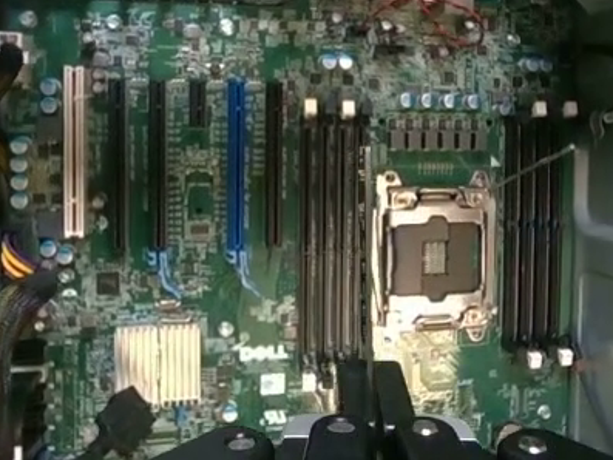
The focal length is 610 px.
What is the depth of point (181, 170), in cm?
32.6
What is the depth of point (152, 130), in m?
0.32
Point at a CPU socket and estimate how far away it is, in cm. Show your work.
Location: (433, 233)
Edge pixels: (431, 327), (434, 186)
Size in the image = sqrt((434 - 431)^2 + (327 - 186)^2) = 141 px
Real size ≈ 8.2 cm
Distance = focal length * real size / size in the image = 610 * 8.2 / 141 = 35.5 cm
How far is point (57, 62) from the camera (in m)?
0.31
